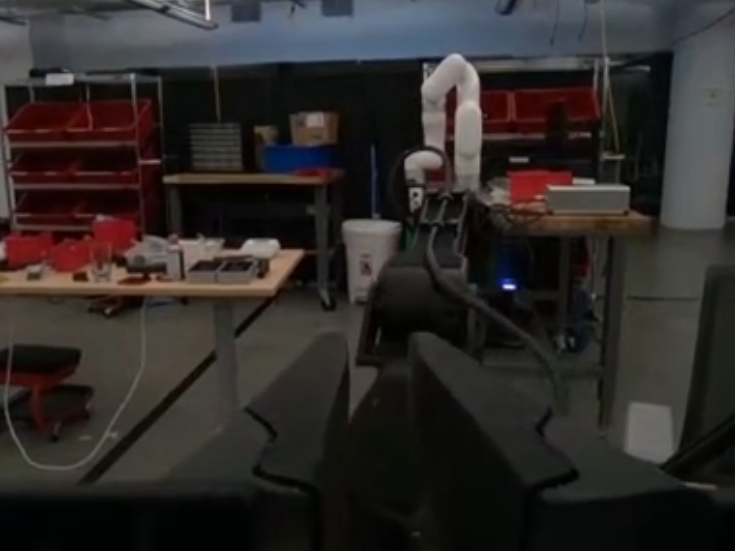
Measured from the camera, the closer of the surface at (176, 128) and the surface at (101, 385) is the surface at (101, 385).
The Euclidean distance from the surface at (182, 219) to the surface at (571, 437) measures 5.5 metres.
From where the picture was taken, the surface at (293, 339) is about 4.3 metres away.
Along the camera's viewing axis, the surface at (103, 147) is 5.3 metres out.
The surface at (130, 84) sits 5.3 metres from the camera.
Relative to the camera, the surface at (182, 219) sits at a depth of 5.3 metres.
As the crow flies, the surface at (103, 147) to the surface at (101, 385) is 2.6 metres.
